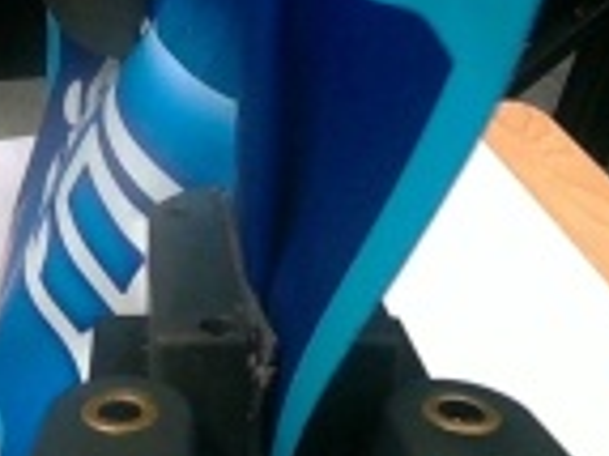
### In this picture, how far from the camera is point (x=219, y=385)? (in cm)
7.6

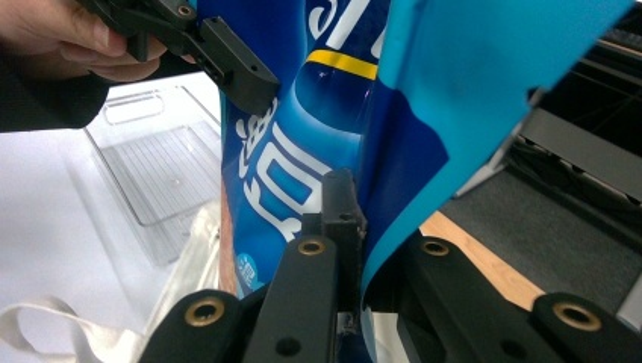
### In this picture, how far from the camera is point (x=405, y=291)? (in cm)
7.5

